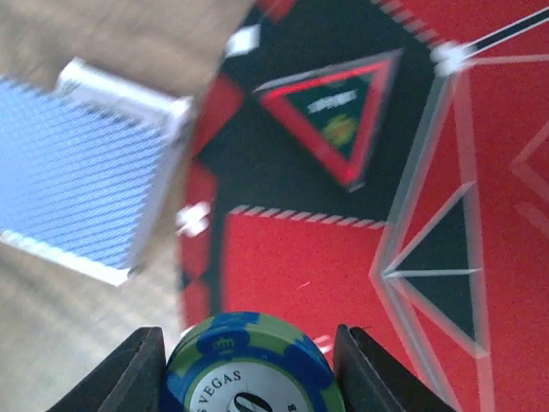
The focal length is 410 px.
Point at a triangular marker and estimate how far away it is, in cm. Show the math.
Pixel: (330, 106)
Edges: (326, 68), (357, 188)
Apparent span = √((357 − 326)² + (188 − 68)²) = 124 px
True span ≈ 6.1 cm
Depth = focal length × true span / apparent span = 410 × 6.1 / 124 = 20.2 cm
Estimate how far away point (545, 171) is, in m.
0.197
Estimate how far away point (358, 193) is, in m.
0.203
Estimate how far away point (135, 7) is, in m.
0.218
